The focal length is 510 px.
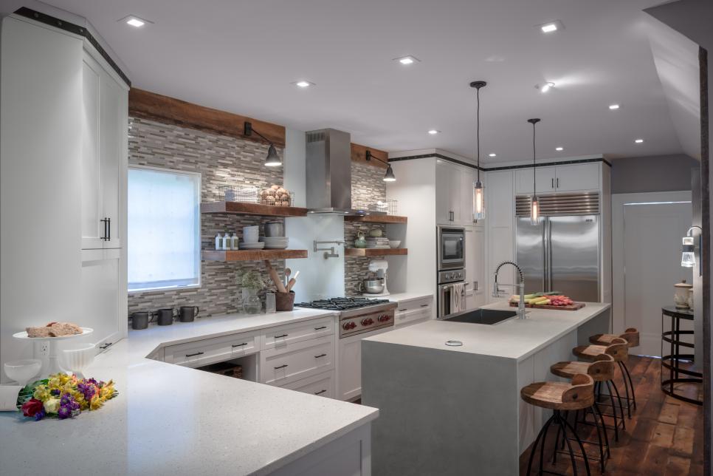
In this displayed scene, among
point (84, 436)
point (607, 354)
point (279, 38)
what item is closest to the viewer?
point (84, 436)

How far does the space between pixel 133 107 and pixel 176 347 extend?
1.72m

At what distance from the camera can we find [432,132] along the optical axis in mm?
5227

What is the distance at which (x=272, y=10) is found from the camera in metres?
2.48

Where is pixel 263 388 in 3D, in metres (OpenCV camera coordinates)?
(-0.39, 0.63, 2.13)

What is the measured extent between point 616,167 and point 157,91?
5894 millimetres

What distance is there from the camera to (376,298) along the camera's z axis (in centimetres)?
543

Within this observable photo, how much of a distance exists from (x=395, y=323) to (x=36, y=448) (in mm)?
4106

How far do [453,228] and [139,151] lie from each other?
391 centimetres

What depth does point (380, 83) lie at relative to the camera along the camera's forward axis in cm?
362

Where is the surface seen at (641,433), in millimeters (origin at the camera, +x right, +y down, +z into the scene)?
(2215, 1520, 3980)

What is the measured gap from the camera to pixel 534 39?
2846 millimetres

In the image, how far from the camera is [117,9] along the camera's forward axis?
244cm

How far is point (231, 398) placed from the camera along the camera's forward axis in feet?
6.55

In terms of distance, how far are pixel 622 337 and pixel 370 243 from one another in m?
2.69

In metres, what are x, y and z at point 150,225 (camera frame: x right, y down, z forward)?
(-1.57, -0.10, 3.91)

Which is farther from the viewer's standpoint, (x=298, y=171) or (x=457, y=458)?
(x=298, y=171)

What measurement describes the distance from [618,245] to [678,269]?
2.42 ft

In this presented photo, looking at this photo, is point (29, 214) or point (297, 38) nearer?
point (29, 214)

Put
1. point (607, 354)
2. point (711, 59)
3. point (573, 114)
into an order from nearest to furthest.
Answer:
point (711, 59)
point (607, 354)
point (573, 114)

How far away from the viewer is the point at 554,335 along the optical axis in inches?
132

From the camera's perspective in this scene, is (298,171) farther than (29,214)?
Yes

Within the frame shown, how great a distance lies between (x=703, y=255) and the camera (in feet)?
7.15
